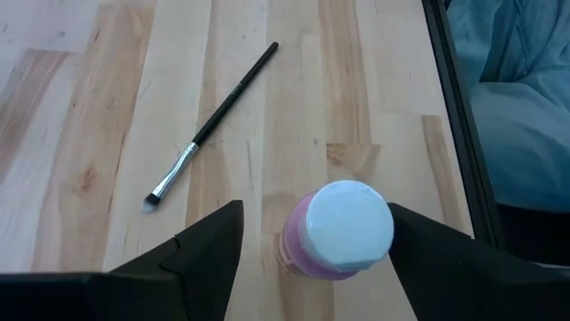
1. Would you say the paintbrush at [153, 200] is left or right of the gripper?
Easy: left.
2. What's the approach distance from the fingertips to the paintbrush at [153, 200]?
60 millimeters more.
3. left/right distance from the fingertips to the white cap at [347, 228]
Just about 7 millimeters to the right.
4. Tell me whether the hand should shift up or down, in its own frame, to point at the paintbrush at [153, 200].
It's down in the gripper's frame.
